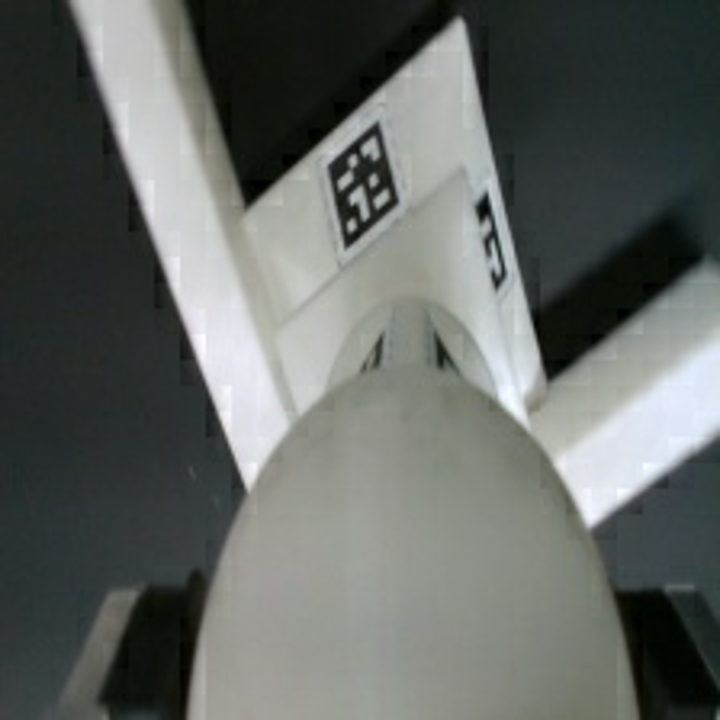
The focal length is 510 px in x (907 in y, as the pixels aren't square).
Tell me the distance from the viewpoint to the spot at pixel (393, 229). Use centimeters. 12.8
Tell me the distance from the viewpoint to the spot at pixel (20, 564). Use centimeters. 21.7
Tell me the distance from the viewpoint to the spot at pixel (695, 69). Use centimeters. 18.1
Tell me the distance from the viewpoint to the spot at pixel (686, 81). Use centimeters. 18.1
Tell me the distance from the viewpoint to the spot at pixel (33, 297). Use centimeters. 19.5
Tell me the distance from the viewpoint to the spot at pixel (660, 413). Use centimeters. 17.2
